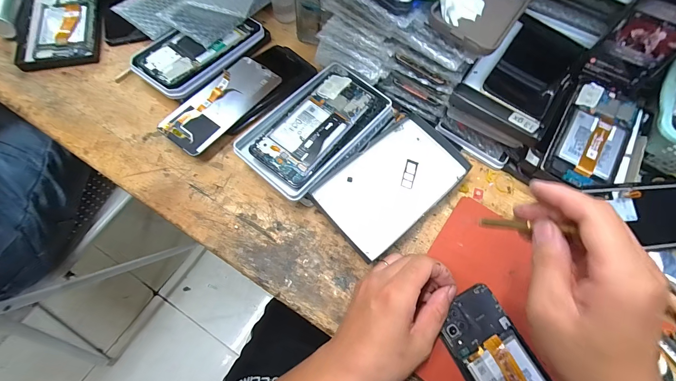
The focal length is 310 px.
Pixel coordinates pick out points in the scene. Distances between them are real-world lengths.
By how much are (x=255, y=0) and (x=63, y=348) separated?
104.8 cm

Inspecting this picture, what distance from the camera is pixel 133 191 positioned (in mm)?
361

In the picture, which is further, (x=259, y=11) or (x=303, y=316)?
(x=259, y=11)

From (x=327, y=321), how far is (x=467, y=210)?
209 millimetres

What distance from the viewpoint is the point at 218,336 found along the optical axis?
0.911m

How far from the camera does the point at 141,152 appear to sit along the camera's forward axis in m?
0.384

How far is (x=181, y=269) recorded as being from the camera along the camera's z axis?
99.2 cm

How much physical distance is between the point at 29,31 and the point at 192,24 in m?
0.202

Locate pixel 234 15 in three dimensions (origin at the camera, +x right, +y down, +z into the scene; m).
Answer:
(-0.144, -0.243, 0.436)

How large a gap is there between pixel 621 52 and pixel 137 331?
1197mm

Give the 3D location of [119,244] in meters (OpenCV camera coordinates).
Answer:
(-0.716, 0.177, 1.028)

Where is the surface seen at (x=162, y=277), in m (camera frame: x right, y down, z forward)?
(-0.541, 0.269, 0.969)

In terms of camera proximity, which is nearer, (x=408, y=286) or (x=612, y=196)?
(x=408, y=286)

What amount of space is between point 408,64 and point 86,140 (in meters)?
0.396

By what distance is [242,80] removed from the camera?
41.1 centimetres

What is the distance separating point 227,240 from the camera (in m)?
0.349

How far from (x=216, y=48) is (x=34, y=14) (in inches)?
9.48

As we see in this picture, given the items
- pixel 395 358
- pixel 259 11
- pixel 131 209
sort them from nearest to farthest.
pixel 395 358 < pixel 259 11 < pixel 131 209

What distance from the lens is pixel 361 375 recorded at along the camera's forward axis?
0.256 m

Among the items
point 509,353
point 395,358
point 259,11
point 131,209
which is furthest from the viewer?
point 131,209

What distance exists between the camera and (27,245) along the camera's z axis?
0.479 metres

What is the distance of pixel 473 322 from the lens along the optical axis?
31.7cm

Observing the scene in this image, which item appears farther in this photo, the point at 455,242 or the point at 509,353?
the point at 455,242
